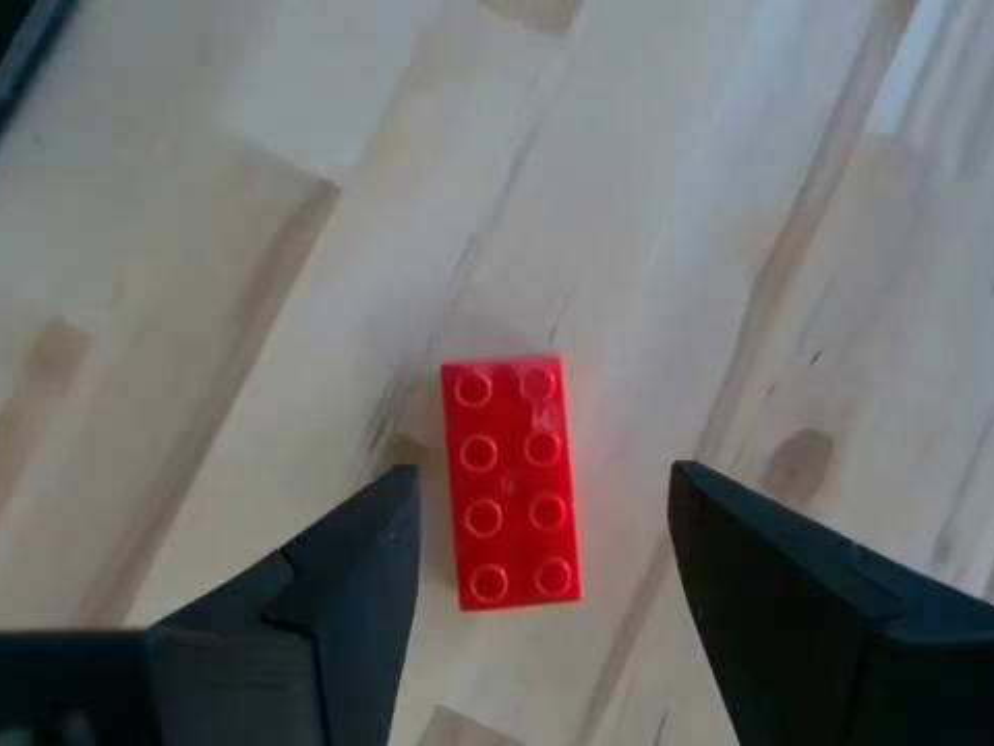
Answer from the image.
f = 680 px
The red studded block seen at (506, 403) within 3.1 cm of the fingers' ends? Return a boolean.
false
